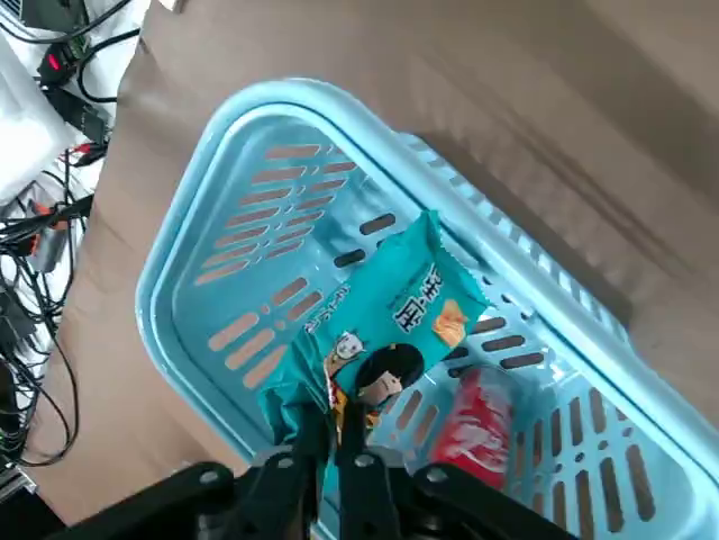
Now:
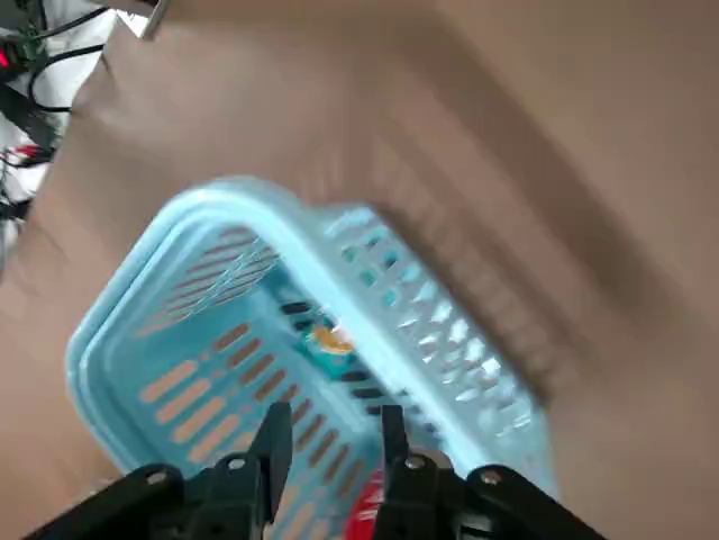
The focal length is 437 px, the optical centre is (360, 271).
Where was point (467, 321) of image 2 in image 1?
[528, 239]
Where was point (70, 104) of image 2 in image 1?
[116, 93]
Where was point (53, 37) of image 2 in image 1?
[94, 31]
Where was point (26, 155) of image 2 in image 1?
[83, 153]
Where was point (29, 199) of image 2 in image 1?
[90, 196]
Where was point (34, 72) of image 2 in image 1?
[81, 66]
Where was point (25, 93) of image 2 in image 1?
[77, 91]
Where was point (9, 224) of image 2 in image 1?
[76, 223]
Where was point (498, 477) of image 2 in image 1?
on the gripper
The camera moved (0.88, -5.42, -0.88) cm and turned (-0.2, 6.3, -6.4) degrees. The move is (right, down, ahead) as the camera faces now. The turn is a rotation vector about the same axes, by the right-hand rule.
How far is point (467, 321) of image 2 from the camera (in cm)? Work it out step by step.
Same point in image 1: (528, 239)
Lens distortion: small
Corrected for the turn = (528, 239) rotated by (0.2, -6.3, 6.4) degrees = (477, 254)
Disparity in y = 254 - 321 = -67 px
Pixels from centre = 254 - 271 = -17 px
Depth = (focal length * move down - pixels from centre * move ahead) / disparity = (437 * (-5.42) - (-17) * (-0.88)) / (-67) = (-2368.54 - 14.96) / (-67) = -2383.5 / (-67) = 35.6 cm
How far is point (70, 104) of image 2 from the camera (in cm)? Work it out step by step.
Same point in image 1: (116, 93)
Lens distortion: small
Corrected for the turn = (116, 93) rotated by (0.2, -6.3, 6.4) degrees = (72, 48)
Disparity in y = 48 - 104 = -56 px
Pixels from centre = 48 - 271 = -223 px
Depth = (focal length * move down - pixels from centre * move ahead) / disparity = (437 * (-5.42) - (-223) * (-0.88)) / (-56) = (-2368.54 - 196.24) / (-56) = -2564.78 / (-56) = 45.8 cm
